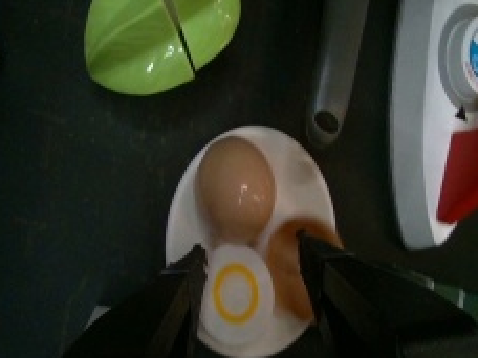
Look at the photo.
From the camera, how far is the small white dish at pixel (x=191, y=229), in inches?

7.1 in

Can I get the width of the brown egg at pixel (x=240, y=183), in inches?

1.6 in

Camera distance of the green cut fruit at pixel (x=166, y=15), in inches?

5.5 in

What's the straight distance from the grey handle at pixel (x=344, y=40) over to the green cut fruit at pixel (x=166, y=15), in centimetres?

8.7 cm

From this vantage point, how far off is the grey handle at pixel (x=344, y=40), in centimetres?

16.3 cm

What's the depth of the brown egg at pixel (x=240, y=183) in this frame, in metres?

0.159 m

